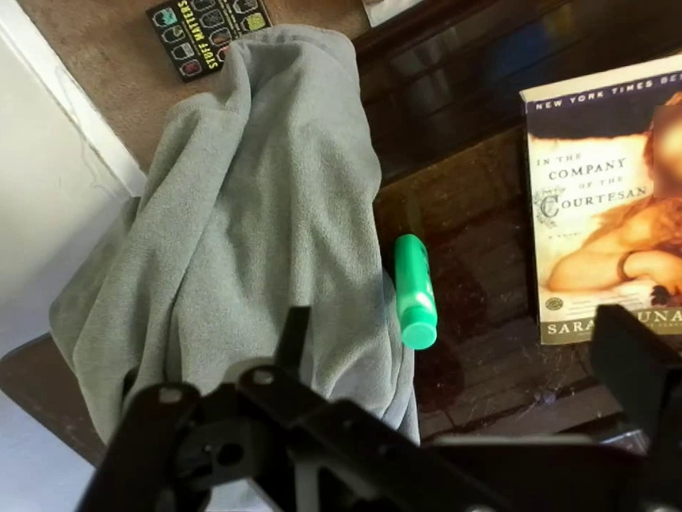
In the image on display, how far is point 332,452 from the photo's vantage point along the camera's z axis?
86 millimetres

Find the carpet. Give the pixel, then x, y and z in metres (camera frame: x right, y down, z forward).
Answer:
(111,89), at (-0.435, -0.317, 1.009)

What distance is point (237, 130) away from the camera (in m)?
0.400

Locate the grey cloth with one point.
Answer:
[283, 213]

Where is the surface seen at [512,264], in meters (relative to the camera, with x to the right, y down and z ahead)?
(0.135, 0.006, 0.405)

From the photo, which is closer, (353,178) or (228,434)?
(228,434)

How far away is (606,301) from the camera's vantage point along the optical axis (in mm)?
386

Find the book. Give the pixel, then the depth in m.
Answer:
[631, 205], 0.344 m

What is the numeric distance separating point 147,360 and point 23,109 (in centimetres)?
73.2

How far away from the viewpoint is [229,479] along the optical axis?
0.116m

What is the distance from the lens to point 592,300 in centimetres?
38.7

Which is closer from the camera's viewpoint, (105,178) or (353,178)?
(353,178)

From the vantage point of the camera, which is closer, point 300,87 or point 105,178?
point 300,87

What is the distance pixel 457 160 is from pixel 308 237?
117 millimetres

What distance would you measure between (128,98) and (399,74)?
1.702 feet

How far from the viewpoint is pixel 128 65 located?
98.2cm

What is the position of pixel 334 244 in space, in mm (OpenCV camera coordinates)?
(-5, -8, 364)

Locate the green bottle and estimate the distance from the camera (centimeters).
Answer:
(414, 284), 34.1 centimeters

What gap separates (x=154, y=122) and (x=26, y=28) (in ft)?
0.826

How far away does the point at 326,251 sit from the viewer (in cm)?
36.5

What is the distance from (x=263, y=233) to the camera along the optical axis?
14.98 inches
